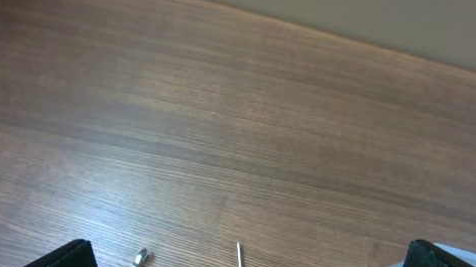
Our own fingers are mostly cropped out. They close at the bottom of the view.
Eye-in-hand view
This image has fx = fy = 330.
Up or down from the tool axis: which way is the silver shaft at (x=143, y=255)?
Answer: down
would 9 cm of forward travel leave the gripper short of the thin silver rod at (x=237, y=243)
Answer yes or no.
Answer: yes
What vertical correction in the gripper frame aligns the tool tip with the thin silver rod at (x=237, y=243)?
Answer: down: 17.0 cm
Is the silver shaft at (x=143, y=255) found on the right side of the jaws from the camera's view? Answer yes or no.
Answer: no
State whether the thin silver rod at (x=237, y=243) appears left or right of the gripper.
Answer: left
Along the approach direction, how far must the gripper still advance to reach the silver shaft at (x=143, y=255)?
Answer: roughly 16.7 cm
